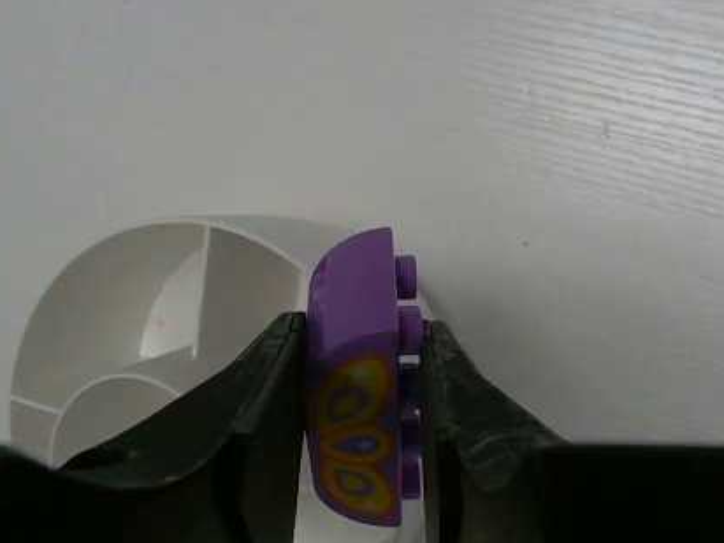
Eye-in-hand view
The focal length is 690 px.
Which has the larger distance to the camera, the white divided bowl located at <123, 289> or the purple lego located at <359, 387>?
the white divided bowl
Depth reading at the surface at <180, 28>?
31.9cm
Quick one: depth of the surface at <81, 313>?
26.3cm
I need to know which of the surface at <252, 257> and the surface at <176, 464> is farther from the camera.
the surface at <252, 257>
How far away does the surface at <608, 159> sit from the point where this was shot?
25.7cm
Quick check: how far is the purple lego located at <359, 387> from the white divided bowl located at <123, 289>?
17.3cm
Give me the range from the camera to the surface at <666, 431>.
25.9cm
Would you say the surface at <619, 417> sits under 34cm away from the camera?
yes
